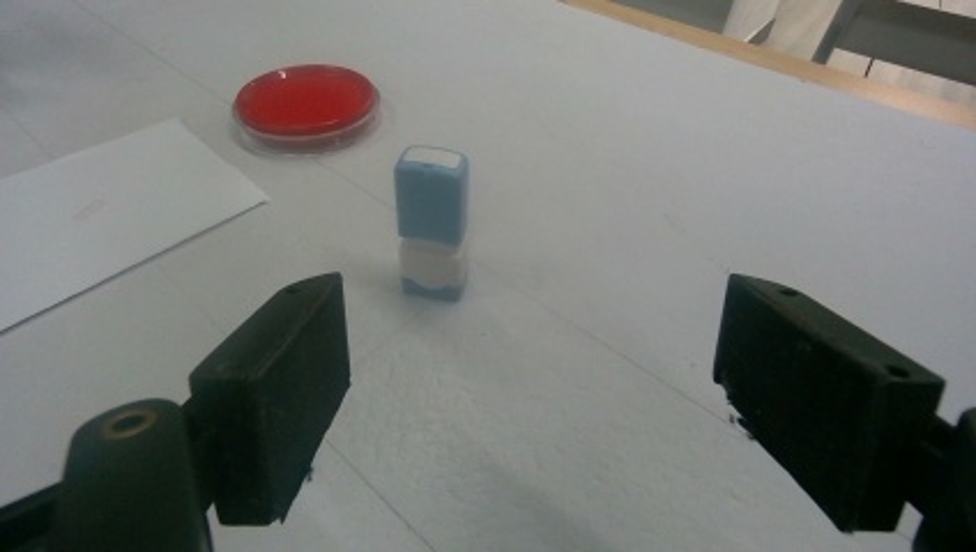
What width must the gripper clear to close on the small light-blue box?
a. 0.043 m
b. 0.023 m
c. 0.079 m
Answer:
b
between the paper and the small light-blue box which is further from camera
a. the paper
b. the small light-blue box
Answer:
a
